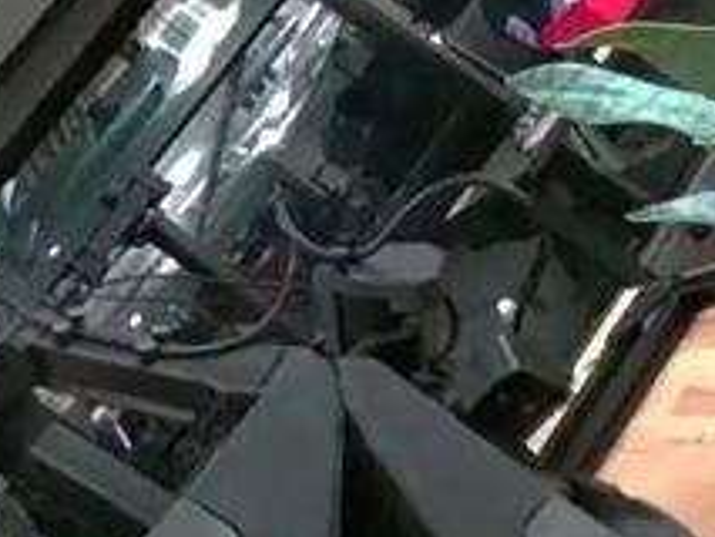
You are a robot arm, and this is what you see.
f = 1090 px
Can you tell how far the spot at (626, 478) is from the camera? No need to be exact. ~78 centimeters
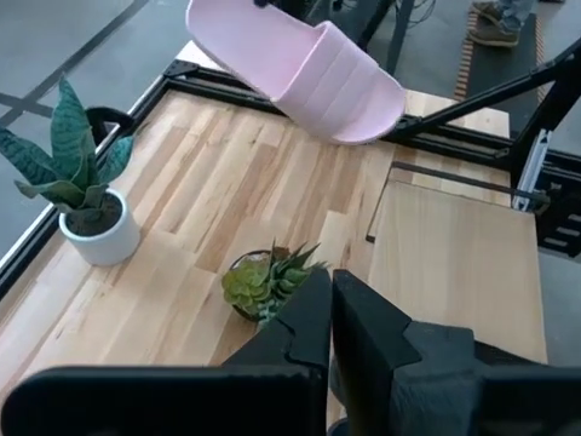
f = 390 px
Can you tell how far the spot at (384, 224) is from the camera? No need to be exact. ~49 centimeters
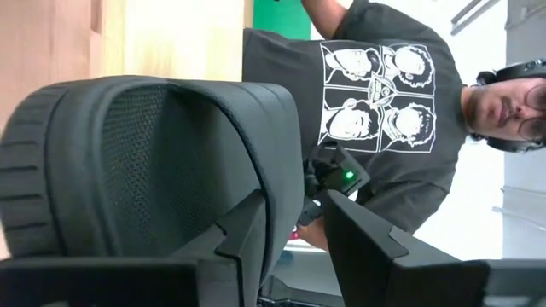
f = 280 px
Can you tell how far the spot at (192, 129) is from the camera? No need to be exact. ~12 centimeters
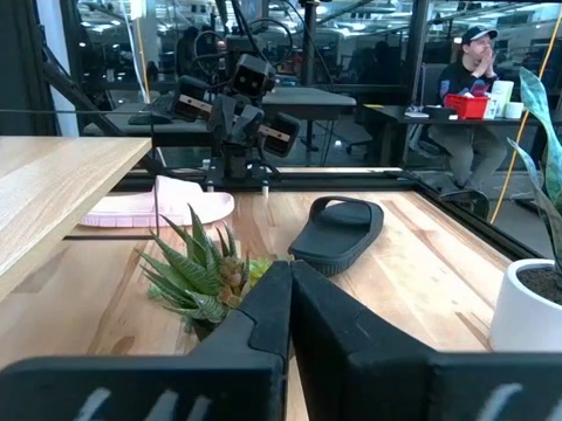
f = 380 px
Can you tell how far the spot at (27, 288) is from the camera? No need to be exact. ~41 centimeters
